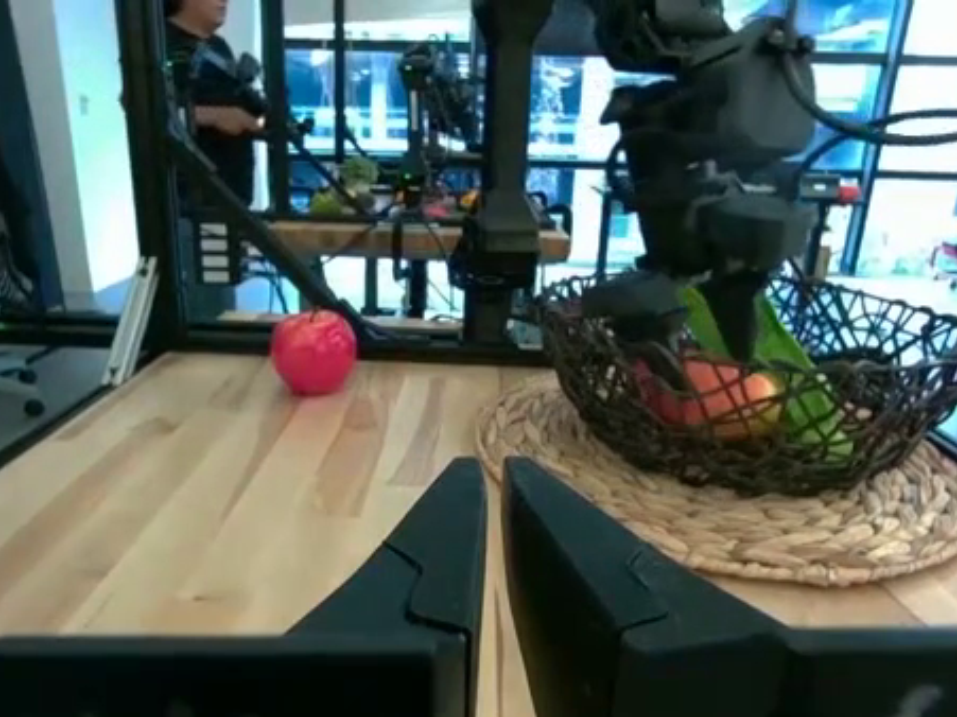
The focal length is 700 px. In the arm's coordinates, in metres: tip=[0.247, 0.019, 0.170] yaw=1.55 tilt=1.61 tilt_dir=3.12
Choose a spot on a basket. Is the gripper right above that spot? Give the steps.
Basket: at (796, 442)
Spot straight below the gripper: below the picture
Offset right in the picture ≈ 0.206 m
Offset up in the picture ≈ 0.293 m
Picture right, in the arm's axes = (cos(yaw), sin(yaw)) = (cos(1.55), sin(1.55)) = (0.021, 1.000)
Picture up, in the arm's axes = (-sin(yaw), cos(yaw)) = (-1.000, 0.021)
Move = offset right × picture right + offset up × picture up = 0.206 × (0.021, 1.000) + 0.293 × (-1.000, 0.021) = (-0.289, 0.212) m
New position = tip + move = (0.247, 0.019) + (-0.289, 0.212) = (-0.042, 0.231) m
Length of the move = √((-0.289)² + 0.212²) = 0.358 m
Lined up (within 0.02 m)? 0.358 ≥ 0.02, so no
